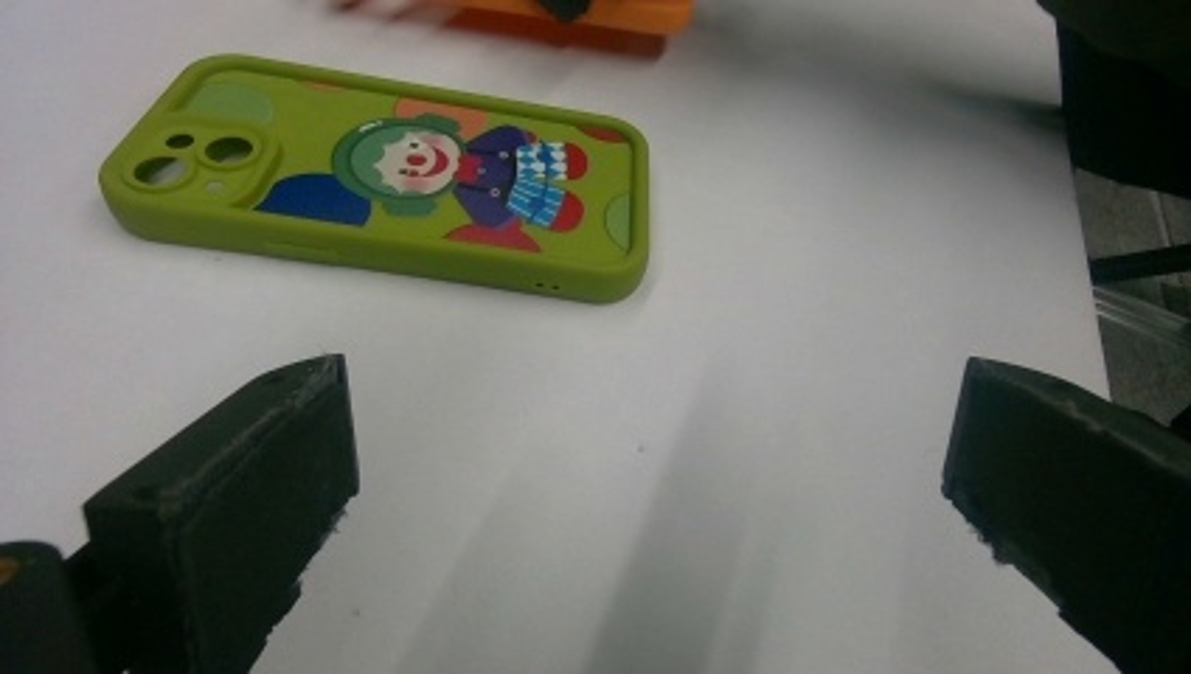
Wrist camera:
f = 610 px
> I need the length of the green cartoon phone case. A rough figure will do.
About 149 millimeters
